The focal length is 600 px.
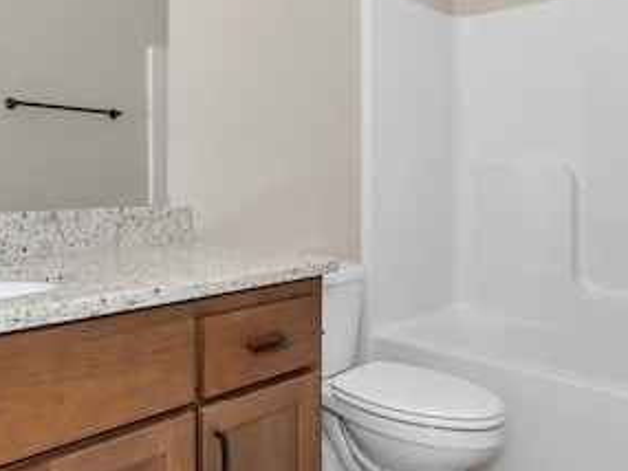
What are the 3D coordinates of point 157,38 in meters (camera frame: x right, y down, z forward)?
(-0.43, -0.54, 1.57)

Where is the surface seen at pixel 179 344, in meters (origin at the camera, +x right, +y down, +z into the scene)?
(-0.24, 0.19, 1.05)

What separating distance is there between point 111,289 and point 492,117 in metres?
2.17

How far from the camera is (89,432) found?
0.92 m

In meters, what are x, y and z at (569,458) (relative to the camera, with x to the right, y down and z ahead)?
(0.75, 0.67, 2.04)

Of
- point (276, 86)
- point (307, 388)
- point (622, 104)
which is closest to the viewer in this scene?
point (307, 388)

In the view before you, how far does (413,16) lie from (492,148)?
673 mm

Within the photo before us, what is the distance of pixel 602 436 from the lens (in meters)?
1.98

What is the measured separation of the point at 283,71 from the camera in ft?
6.39

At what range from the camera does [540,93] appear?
8.59 feet

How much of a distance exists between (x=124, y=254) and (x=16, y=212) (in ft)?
0.88

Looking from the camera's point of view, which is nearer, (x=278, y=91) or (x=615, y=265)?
(x=278, y=91)

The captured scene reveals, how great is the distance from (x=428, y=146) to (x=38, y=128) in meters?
1.72

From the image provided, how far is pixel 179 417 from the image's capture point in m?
1.07

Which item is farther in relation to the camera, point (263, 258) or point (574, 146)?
point (574, 146)

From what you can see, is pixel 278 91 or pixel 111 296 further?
pixel 278 91

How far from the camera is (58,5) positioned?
1.39 m

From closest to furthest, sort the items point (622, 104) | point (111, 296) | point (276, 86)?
point (111, 296), point (276, 86), point (622, 104)

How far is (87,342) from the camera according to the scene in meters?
0.90

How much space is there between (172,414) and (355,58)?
1588 mm

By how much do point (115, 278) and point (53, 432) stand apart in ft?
0.96

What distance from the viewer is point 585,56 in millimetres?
2507

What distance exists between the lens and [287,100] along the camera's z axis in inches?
77.7
